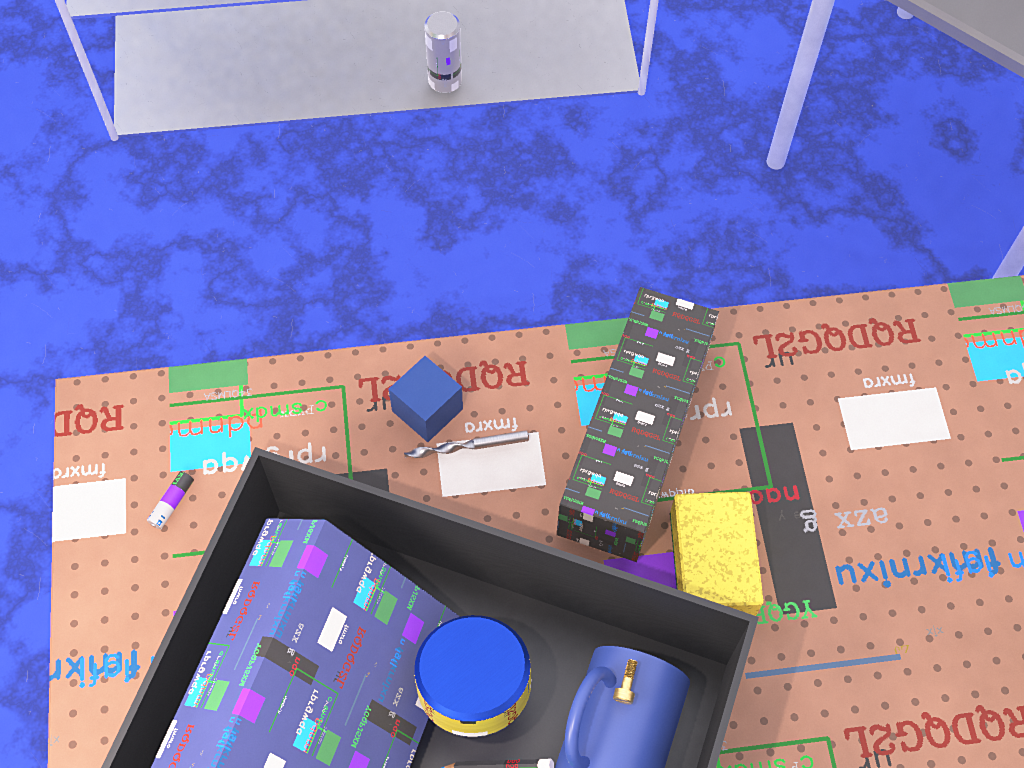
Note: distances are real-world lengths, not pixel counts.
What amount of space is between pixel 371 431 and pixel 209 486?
0.475ft

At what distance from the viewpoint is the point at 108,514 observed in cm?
118.7

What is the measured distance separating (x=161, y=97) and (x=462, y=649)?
56.16 inches

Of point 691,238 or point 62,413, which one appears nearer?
point 62,413

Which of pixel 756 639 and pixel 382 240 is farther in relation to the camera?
pixel 382 240

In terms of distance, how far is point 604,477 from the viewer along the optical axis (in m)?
1.13

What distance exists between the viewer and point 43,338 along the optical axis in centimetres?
201.8

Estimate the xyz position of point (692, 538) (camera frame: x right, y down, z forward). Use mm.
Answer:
(146, 125, 1139)

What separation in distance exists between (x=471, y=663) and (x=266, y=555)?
0.17 metres

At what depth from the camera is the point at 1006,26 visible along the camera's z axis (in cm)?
169.8

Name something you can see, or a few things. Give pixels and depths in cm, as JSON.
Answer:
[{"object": "box", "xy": [636, 424], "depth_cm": 115.1}, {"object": "block", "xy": [426, 398], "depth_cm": 119.0}]

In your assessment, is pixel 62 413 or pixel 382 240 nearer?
pixel 62 413

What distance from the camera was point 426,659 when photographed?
1.03 metres

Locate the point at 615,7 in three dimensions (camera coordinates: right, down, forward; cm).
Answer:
(16.8, -61.1, 229.4)

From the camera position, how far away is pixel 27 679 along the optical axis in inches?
70.74

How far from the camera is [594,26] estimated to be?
89.59 inches

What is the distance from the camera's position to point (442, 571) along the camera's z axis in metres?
1.16

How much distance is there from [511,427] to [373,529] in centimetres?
16.1
